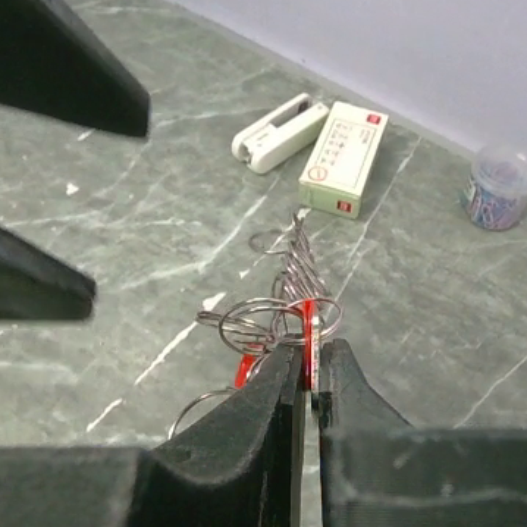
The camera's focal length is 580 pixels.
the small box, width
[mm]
55 millimetres
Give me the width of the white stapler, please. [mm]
45 millimetres
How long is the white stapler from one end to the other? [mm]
101 millimetres
